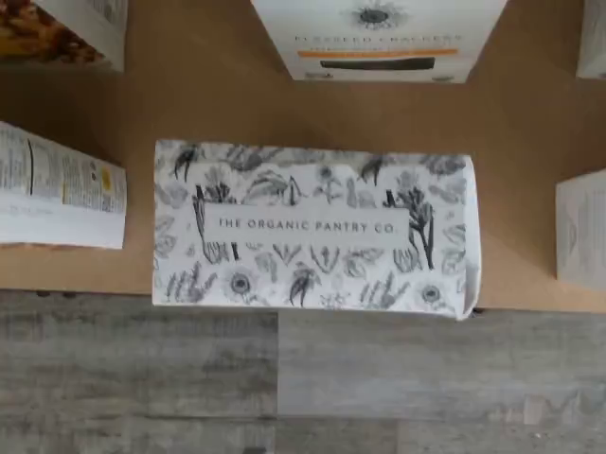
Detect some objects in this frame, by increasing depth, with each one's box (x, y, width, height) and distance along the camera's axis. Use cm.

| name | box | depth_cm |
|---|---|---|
| white floral box | [153, 141, 328, 179] | 21.3 |
| white food box | [0, 122, 127, 127] | 31.0 |
| white food box | [253, 0, 254, 83] | 31.4 |
| white food box | [556, 170, 50, 120] | 33.5 |
| white food box | [0, 0, 128, 71] | 34.1 |

